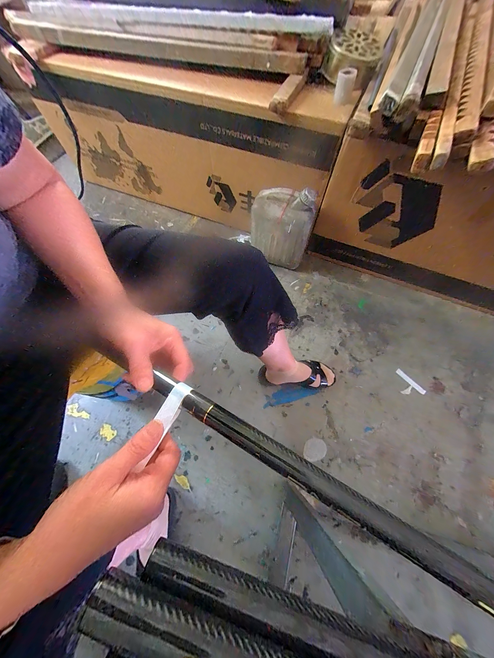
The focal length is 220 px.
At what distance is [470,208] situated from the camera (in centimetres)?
56.4

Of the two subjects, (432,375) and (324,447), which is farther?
(432,375)

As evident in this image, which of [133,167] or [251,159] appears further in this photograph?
[133,167]

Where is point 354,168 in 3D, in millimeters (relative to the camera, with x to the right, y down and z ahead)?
(294, -441, 595)

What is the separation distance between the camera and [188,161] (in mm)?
801

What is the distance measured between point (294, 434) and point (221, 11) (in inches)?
46.24

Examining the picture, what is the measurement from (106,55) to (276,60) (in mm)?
551

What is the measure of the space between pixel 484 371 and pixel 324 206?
0.741 metres

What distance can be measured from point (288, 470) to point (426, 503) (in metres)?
0.671

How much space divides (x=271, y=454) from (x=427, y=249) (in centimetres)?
84.8

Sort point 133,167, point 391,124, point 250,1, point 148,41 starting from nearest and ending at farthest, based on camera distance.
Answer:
point 391,124, point 250,1, point 148,41, point 133,167

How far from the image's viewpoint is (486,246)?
62.2 cm

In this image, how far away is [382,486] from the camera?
591mm

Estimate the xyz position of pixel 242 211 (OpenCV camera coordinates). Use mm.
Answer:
(-18, -477, 880)

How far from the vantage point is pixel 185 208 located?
3.242ft

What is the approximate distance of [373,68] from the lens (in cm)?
59.4

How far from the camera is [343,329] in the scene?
77.8cm

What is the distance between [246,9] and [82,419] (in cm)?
122.1

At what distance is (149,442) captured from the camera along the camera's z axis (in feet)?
0.637

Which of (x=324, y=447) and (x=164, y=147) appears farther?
(x=164, y=147)

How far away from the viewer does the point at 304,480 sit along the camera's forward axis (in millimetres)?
175

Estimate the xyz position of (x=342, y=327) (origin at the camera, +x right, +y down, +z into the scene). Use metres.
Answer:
(0.342, -0.004, 0.781)

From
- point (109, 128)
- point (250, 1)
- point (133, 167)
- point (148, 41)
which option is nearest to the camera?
point (250, 1)
